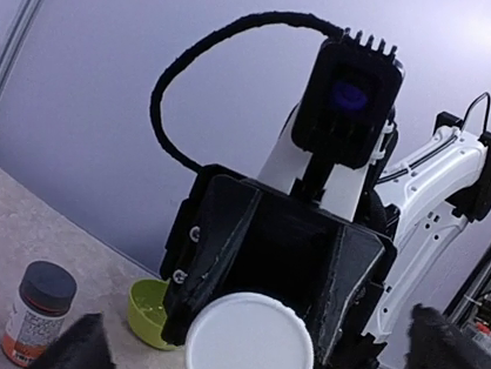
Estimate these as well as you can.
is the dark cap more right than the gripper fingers no
